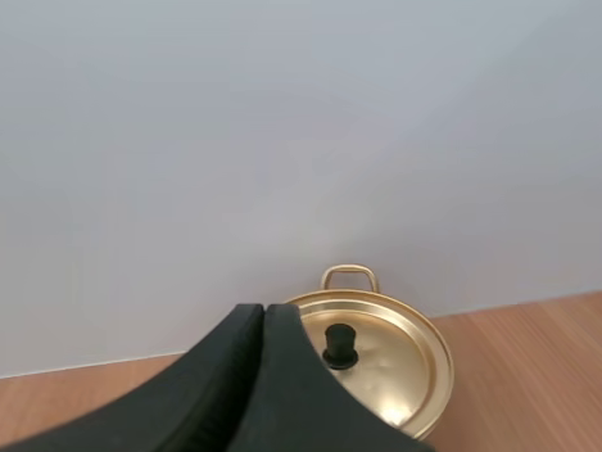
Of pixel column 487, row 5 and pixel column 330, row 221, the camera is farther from pixel column 330, row 221.
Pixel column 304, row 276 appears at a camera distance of 489 millimetres.
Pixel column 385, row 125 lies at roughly 418 millimetres from the camera.
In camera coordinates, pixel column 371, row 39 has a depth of 379 millimetres.
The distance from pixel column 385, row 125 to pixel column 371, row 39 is 73 millimetres.
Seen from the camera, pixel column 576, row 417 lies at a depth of 414 millimetres.
